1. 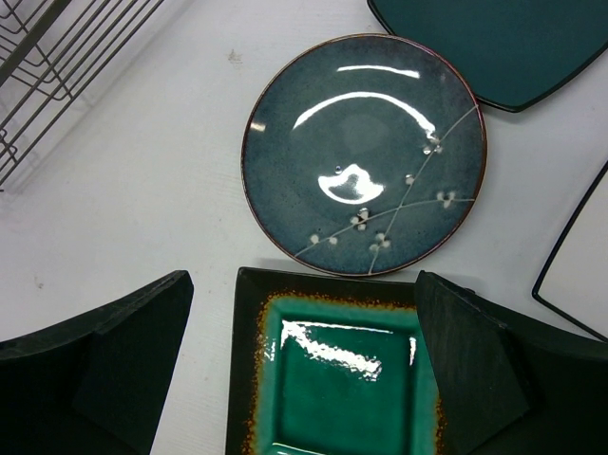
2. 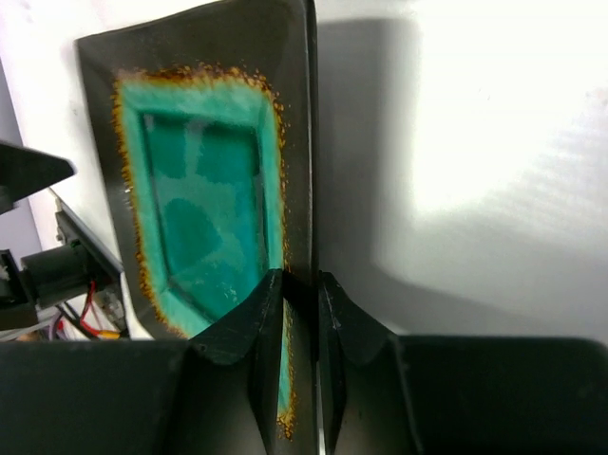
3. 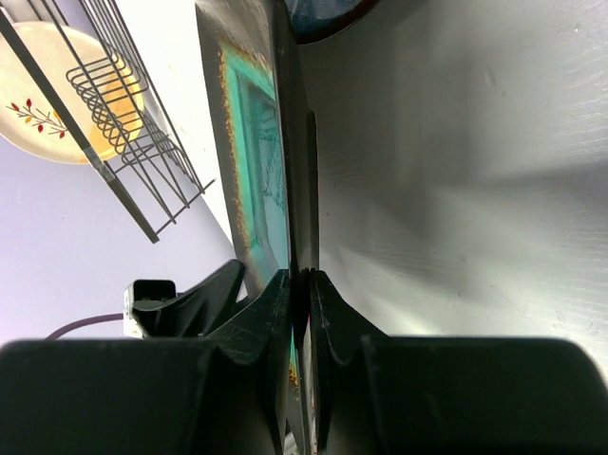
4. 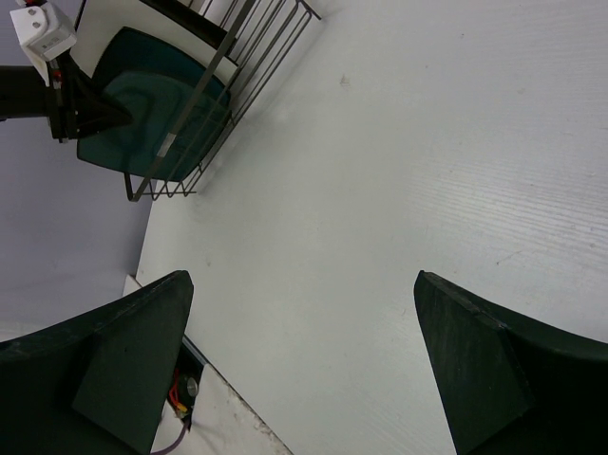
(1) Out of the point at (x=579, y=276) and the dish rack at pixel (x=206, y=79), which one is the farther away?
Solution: The dish rack at pixel (x=206, y=79) is more distant.
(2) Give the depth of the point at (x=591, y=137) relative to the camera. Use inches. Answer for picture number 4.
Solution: 10.4 inches from the camera.
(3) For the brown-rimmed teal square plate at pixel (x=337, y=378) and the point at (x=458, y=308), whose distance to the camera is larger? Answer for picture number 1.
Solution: That's the brown-rimmed teal square plate at pixel (x=337, y=378).
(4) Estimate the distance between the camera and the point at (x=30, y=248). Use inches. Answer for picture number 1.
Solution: About 18.0 inches from the camera.
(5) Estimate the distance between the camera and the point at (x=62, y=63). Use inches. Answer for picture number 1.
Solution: 17.8 inches or so.
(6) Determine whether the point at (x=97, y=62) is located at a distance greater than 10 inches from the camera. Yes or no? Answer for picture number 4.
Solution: yes
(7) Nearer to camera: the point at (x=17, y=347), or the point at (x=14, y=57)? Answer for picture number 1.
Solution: The closer one is the point at (x=17, y=347).
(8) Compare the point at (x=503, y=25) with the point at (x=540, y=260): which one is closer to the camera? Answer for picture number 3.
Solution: The nearer one is the point at (x=503, y=25).
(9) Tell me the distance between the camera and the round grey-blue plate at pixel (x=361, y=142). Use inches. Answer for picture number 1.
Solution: The round grey-blue plate at pixel (x=361, y=142) sits about 13.3 inches away.
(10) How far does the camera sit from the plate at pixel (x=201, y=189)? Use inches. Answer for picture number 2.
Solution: The plate at pixel (x=201, y=189) sits about 7.3 inches away.
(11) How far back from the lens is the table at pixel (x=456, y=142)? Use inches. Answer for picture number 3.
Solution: 5.4 inches or so.
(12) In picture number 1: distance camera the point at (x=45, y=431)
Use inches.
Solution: Approximately 2.7 inches.
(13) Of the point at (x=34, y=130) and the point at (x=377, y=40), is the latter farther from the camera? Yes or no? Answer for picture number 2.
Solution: no
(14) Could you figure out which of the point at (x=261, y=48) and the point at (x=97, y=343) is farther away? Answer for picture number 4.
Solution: The point at (x=261, y=48), it's more distant.
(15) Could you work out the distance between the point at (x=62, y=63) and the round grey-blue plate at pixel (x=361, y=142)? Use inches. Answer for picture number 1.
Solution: Somewhere around 15.2 inches.
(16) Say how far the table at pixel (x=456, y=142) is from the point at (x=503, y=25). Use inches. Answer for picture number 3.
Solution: 1.7 inches or so.
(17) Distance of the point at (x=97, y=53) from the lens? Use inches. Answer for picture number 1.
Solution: It's about 17.3 inches away.
